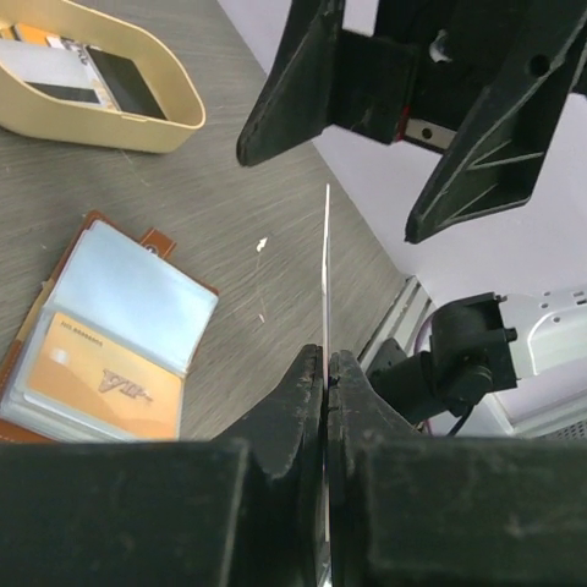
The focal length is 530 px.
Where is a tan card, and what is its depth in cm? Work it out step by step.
Pixel: (89, 373)
Endpoints: (40, 349), (179, 409)
Size in the image = √((179 - 40)² + (409 - 349)²) = 151 px
Real size ≈ 8.4 cm
Depth = focal length × real size / size in the image = 530 × 8.4 / 151 = 29.5 cm
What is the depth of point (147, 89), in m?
0.452
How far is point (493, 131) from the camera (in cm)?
20.3
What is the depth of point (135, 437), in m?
0.278
